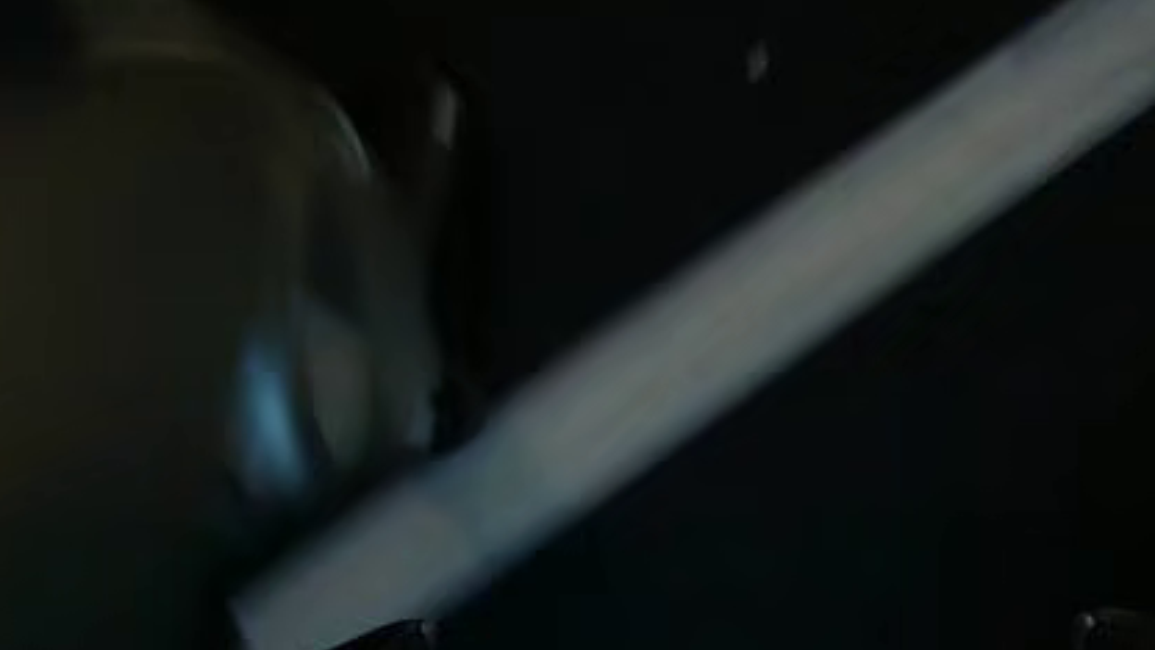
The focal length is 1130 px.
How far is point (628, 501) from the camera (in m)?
0.578
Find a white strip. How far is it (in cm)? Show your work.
Location: (950, 165)
Edges: (736, 233), (814, 342)
Size in the image = √((814 − 736)² + (342 − 233)²) = 134 px
True size ≈ 6.6 cm
Distance from the camera = focal length × true size / size in the image = 1130 × 6.6 / 134 = 55.7 cm
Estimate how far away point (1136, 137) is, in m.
0.545
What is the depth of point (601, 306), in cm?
55.6
